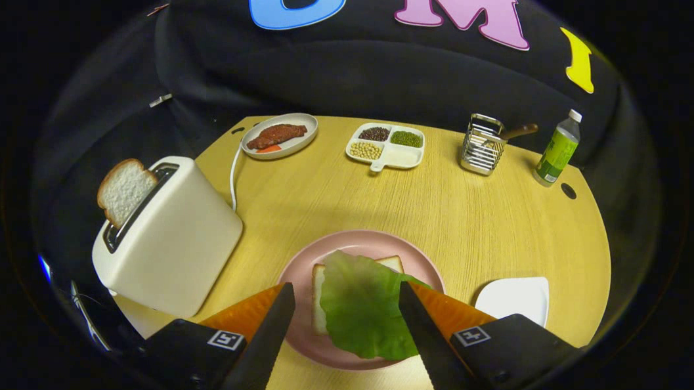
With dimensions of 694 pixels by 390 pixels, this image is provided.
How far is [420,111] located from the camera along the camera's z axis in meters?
0.557

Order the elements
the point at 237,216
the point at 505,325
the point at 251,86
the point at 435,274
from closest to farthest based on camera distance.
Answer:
1. the point at 505,325
2. the point at 435,274
3. the point at 237,216
4. the point at 251,86

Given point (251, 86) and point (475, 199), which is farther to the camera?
point (251, 86)

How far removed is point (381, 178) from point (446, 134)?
27.0cm

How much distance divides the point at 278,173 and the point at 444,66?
1.706 feet

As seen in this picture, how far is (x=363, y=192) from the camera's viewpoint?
0.378 meters

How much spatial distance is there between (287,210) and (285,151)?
7.13 inches

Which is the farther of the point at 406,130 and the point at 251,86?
the point at 251,86

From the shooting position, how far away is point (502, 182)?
1.196 ft

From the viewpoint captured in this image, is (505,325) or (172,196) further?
(172,196)

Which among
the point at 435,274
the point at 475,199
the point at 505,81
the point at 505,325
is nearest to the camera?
the point at 505,325

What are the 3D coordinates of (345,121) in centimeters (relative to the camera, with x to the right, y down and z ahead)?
(-0.4, -24.7, 60.0)

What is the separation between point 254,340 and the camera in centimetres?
6.5

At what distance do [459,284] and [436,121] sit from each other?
0.521 metres

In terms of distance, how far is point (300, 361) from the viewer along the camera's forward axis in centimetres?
17.5

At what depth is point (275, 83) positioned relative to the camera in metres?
0.599

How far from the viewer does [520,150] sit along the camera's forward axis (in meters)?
0.445

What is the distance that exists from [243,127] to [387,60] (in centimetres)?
53.3

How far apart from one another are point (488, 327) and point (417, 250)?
19.1cm

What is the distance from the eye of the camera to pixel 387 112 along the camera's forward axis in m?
0.593

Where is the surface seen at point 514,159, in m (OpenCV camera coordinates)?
(0.419, -0.107, 0.415)

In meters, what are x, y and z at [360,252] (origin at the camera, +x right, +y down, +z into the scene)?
(0.018, 0.087, 0.274)

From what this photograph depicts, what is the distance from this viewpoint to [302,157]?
0.479 metres
